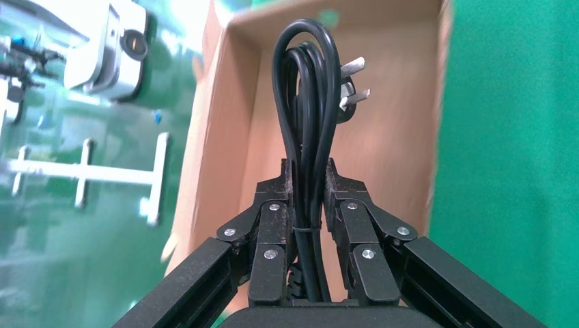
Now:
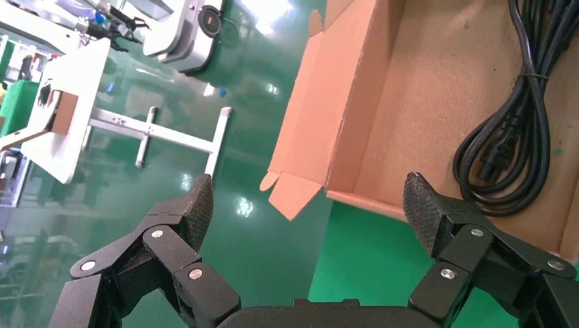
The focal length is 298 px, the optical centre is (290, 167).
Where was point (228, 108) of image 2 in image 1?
[165, 135]
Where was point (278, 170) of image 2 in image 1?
[180, 233]
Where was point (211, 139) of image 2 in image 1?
[152, 169]
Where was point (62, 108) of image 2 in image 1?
out of view
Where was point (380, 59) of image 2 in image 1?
[238, 124]
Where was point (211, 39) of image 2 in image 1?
[139, 63]
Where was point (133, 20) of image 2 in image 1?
[42, 53]
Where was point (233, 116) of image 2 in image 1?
[172, 142]
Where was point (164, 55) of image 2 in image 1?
[89, 84]
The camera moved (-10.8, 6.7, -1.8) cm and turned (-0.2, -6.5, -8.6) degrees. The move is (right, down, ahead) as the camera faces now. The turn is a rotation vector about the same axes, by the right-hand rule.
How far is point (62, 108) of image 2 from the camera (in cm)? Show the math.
In image 1: out of view, so can't triangulate
Estimated depth: about 135.5 cm
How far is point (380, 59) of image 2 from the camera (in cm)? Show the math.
In image 1: (238, 124)
Lens distortion: small
Corrected for the turn = (238, 124) rotated by (0.2, 6.5, 8.6) degrees = (279, 119)
Disparity in x = 279 - 380 = -101 px
Pixels from centre = 279 - 290 = -11 px
Depth = (focal length * move right - pixels from centre * move ahead) / disparity = (298 * (-10.8) - (-11) * (-1.8)) / (-101) = (-3218.4 - 19.8) / (-101) = -3238.2 / (-101) = 32.1 cm
